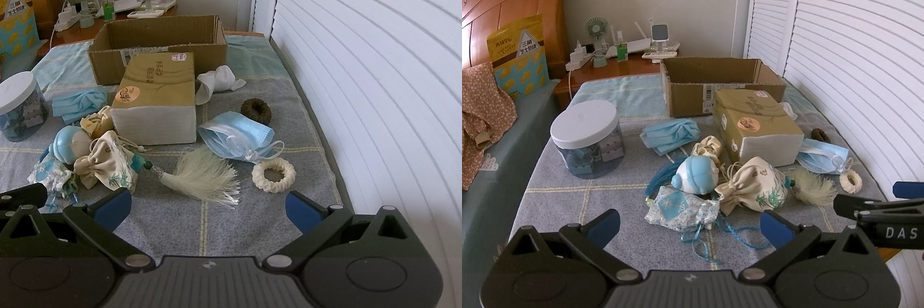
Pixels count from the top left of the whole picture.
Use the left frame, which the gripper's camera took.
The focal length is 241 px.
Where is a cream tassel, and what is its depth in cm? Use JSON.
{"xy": [204, 176], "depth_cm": 25.6}
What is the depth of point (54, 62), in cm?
45.8
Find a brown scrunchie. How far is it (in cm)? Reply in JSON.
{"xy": [255, 110], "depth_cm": 31.6}
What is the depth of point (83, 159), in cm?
23.8
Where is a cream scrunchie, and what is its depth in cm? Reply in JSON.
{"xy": [273, 174], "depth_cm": 25.6}
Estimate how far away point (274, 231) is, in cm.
21.1
